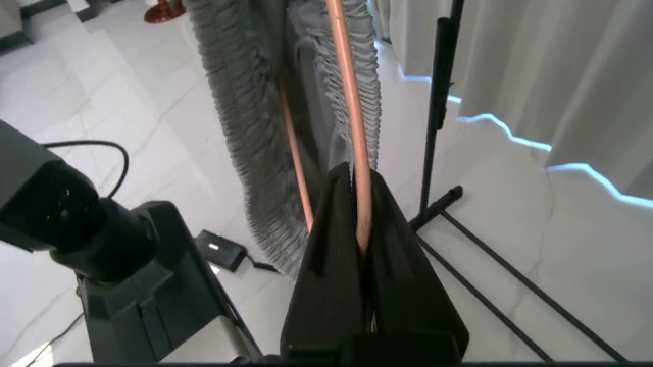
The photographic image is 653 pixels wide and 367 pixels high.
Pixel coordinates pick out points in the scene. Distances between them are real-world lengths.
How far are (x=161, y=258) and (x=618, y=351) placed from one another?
46.16 inches

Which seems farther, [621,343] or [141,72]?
[141,72]

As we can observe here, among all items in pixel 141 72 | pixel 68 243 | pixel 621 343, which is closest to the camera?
pixel 68 243

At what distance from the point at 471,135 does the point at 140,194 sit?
59.46 inches

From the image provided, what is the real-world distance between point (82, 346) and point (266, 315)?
63.4 cm

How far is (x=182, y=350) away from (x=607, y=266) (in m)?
1.244

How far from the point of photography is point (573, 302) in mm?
967

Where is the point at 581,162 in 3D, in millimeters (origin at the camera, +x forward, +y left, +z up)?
(1206, -966, 70)

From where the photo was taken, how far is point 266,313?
1.084m

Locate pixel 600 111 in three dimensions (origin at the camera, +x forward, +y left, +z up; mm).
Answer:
(1047, -903, 225)

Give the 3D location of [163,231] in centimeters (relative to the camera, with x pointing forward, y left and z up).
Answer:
(42.5, 20.4, -6.5)

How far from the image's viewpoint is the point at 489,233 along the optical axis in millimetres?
1145

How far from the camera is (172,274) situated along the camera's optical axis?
391 millimetres

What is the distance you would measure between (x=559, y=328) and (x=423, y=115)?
98.0 cm

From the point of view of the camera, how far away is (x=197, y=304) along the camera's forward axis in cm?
36.6

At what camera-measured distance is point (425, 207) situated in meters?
1.128

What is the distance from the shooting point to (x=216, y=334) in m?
0.337

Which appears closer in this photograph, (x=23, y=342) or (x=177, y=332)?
(x=177, y=332)

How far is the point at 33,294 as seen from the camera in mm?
1253

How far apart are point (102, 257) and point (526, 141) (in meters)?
1.492

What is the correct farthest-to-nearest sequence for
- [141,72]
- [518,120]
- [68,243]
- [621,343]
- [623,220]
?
1. [141,72]
2. [518,120]
3. [623,220]
4. [621,343]
5. [68,243]

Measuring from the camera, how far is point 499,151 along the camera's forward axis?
1350 mm

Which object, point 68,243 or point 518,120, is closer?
point 68,243
